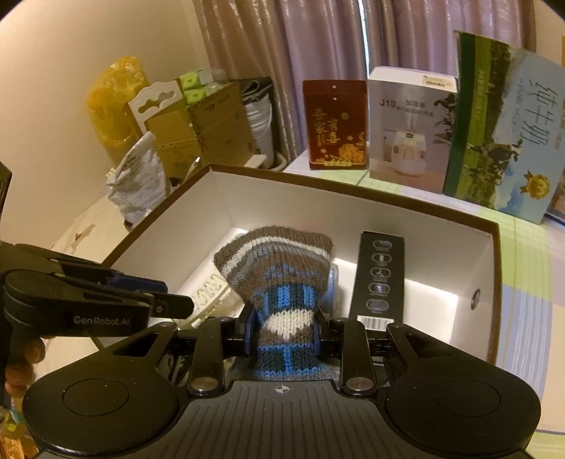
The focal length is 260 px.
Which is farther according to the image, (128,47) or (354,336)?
(128,47)

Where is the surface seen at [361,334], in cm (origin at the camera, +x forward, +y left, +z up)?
(8.2, -2.7, -3.0)

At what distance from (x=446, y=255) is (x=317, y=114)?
0.304 m

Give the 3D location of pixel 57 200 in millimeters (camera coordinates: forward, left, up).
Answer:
(1020, 1208, 231)

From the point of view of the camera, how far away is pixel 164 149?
0.967 m

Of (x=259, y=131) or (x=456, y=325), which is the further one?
(x=259, y=131)

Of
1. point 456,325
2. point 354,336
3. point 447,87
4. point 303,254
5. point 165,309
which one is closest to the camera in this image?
point 354,336

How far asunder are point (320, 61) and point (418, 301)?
4.423 feet

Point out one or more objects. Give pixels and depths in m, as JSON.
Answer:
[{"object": "white box", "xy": [225, 198], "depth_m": 0.362}, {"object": "striped knitted sock", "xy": [278, 282], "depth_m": 0.119}]

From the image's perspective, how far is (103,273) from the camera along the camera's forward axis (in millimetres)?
179

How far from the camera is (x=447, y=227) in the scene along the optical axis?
0.686 feet

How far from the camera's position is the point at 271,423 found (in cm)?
4.5

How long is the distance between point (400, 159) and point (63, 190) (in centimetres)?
152.5

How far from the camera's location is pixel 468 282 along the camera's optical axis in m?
0.231

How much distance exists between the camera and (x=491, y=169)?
29.7cm

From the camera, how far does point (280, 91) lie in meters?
1.300

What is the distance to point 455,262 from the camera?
22.9 centimetres

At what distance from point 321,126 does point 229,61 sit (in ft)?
4.752
